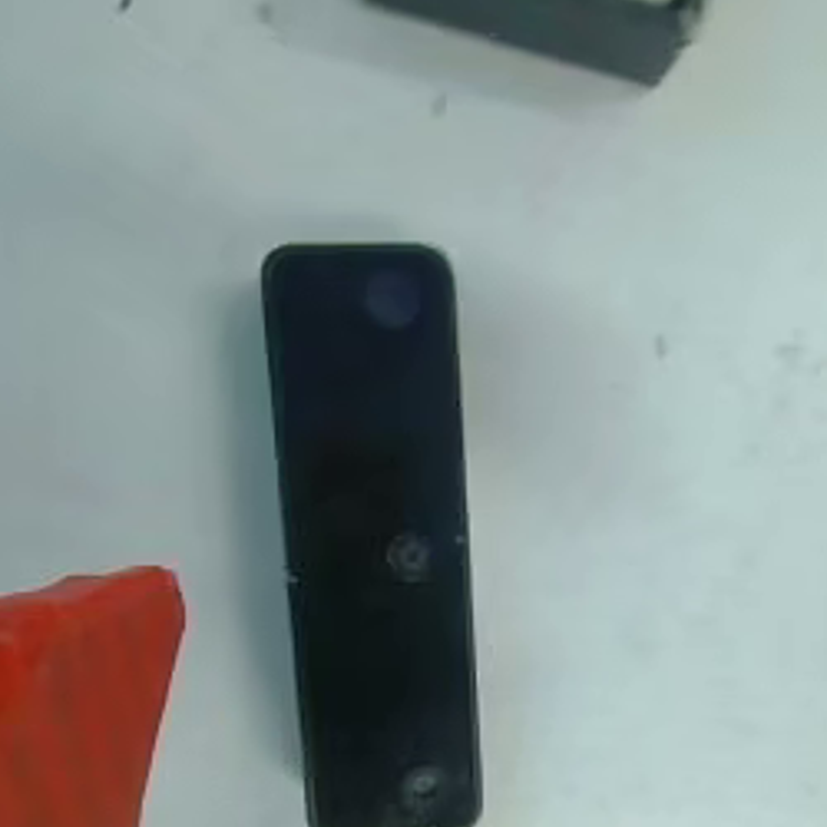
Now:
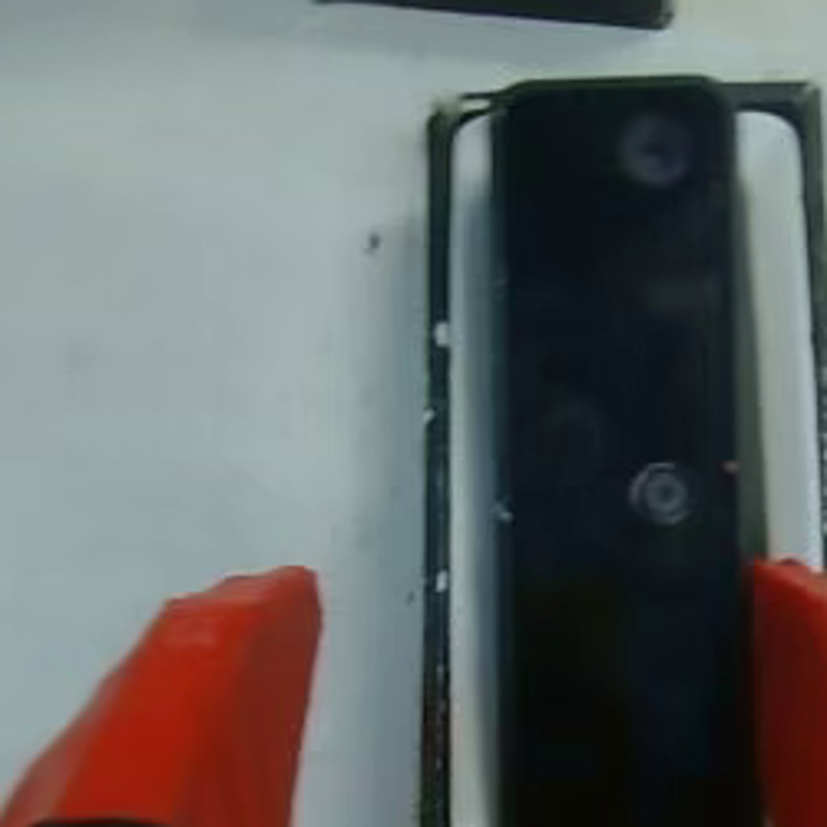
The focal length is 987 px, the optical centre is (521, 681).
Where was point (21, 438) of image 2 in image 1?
out of view
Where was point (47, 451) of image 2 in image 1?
out of view
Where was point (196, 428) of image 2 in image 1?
out of view
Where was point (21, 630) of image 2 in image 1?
out of view
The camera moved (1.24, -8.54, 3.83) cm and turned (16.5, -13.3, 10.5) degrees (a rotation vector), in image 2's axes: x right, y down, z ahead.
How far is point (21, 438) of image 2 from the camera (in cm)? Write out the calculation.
In image 1: out of view, so can't triangulate
Estimated depth ≈ 14.3 cm
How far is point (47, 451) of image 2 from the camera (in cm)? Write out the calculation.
In image 1: out of view, so can't triangulate
Estimated depth ≈ 14.3 cm
